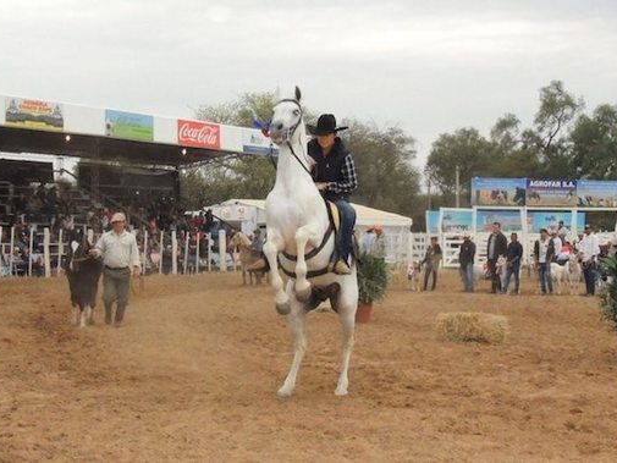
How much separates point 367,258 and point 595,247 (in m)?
11.2

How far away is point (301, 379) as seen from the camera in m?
10.2

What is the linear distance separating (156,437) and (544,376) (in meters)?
5.27

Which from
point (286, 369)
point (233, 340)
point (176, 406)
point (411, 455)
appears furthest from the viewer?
point (233, 340)

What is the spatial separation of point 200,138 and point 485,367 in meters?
26.3

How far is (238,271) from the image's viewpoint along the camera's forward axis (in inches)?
1371

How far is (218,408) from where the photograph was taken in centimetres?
805

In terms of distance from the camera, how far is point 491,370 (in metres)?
10.8

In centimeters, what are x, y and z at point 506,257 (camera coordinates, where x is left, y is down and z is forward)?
(-550, 71, 2421)

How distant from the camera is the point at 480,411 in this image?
8058 mm

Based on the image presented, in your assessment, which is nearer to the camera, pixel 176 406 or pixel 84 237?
pixel 176 406

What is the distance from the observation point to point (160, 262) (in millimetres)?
31599

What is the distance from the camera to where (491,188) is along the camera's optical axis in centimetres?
4693

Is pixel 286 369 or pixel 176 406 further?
pixel 286 369

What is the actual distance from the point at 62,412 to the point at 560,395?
4.95 metres

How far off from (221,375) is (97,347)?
262 cm

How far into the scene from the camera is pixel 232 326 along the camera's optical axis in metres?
15.5

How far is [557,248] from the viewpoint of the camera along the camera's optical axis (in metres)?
24.8

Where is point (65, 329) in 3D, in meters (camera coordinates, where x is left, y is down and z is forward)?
(3.99, 1.60, 14.12)

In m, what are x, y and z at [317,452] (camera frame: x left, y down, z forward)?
(-0.06, 1.61, 6.32)

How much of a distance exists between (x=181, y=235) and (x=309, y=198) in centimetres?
2625

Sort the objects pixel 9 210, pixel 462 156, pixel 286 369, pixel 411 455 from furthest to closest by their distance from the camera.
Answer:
pixel 462 156
pixel 9 210
pixel 286 369
pixel 411 455

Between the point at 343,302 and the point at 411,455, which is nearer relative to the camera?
the point at 411,455
